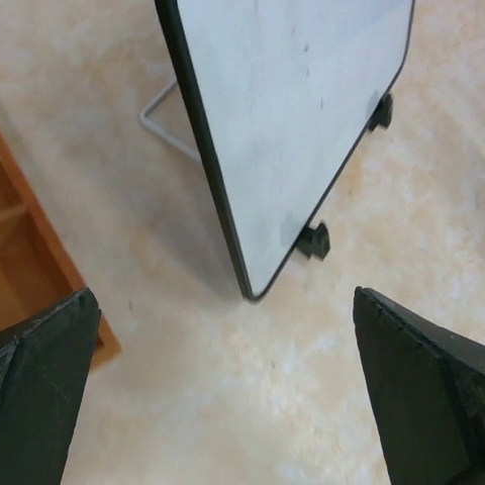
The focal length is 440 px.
remaining stroke from the gripper tips to the board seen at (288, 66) (inches): 4.8
required lateral move for the board: right
